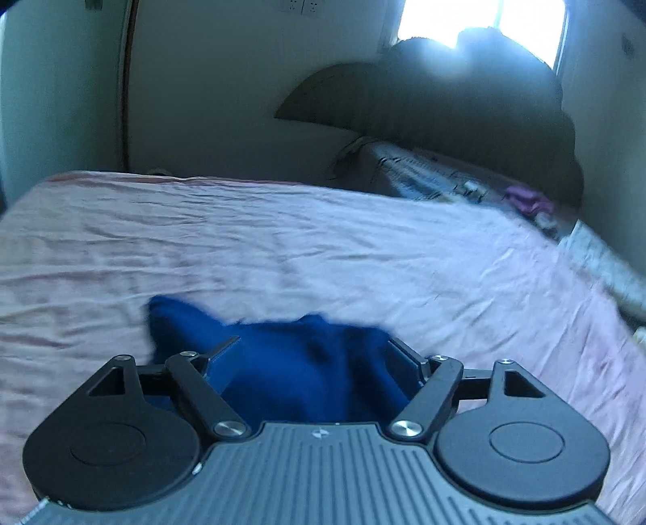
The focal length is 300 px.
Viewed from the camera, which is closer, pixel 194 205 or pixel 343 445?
pixel 343 445

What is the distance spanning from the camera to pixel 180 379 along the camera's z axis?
3.03 inches

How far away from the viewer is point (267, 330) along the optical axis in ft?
0.822

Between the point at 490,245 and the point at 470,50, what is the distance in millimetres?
1107

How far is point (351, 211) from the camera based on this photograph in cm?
51.8

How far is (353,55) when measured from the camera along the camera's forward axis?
1006 millimetres

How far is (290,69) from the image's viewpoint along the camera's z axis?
1.029 meters

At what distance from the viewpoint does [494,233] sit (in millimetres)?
591

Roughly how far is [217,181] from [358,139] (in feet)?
2.959

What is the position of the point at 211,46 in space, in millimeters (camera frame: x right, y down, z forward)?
(-451, -931, 920)

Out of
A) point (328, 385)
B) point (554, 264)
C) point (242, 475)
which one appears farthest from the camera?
point (554, 264)

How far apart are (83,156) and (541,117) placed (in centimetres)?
219.7

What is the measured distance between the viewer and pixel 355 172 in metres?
1.125

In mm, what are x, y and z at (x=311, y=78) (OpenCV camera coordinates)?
(-36, -800, 1059)

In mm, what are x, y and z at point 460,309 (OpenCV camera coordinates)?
(188, 53, 365)

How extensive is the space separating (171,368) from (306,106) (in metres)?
1.276

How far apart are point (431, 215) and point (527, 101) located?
4.146 ft

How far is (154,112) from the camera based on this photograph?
3.470ft

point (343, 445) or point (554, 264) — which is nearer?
point (343, 445)

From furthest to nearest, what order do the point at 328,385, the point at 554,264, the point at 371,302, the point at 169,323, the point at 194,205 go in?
the point at 554,264 → the point at 194,205 → the point at 371,302 → the point at 328,385 → the point at 169,323

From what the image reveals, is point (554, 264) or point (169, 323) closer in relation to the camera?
point (169, 323)

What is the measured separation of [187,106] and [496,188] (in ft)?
4.518

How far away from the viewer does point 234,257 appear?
1.177ft
